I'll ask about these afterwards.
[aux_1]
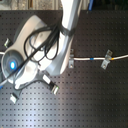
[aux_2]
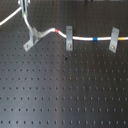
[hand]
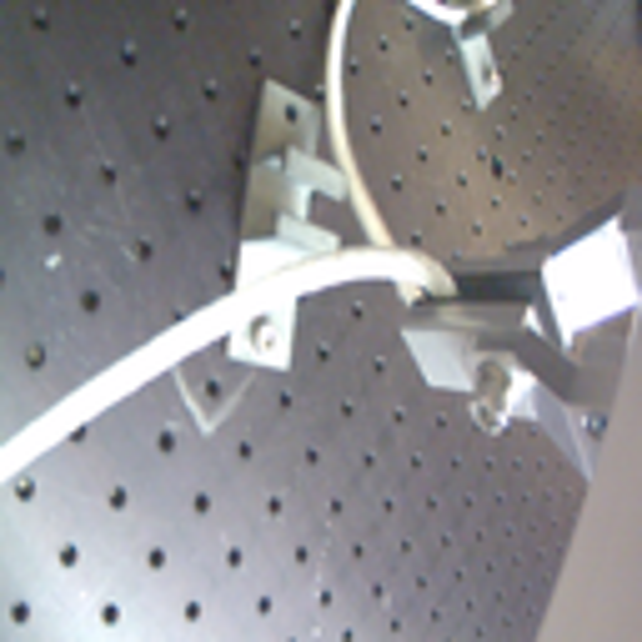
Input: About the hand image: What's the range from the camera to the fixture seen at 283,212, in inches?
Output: Looks like 7.4 inches.
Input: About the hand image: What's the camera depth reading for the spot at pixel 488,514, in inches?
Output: Roughly 12.5 inches.
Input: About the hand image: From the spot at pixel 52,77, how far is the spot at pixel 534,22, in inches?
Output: Roughly 13.2 inches.
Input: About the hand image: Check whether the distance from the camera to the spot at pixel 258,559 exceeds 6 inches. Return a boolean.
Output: True
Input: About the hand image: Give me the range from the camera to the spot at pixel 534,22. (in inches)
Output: 13.9 inches from the camera.
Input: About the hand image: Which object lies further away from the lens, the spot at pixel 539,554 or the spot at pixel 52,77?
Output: I'd go with the spot at pixel 539,554.
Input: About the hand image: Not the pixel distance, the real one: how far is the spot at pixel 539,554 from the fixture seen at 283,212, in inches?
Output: Approximately 11.8 inches.
